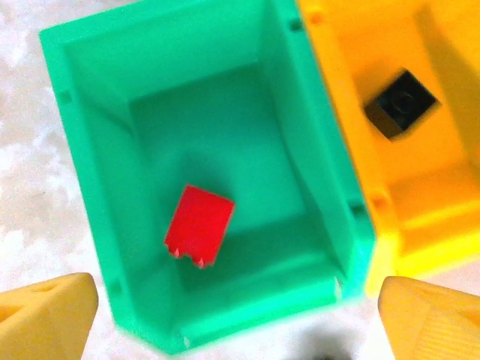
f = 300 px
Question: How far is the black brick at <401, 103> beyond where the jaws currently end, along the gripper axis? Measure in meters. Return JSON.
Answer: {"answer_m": 0.120}

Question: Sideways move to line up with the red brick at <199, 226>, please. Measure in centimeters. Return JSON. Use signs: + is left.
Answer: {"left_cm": 2.3}

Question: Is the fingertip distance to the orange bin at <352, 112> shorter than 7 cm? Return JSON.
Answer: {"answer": false}

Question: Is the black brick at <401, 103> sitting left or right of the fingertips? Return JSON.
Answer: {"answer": "right"}

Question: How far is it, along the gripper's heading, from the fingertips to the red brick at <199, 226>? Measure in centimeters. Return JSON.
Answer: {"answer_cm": 7.8}

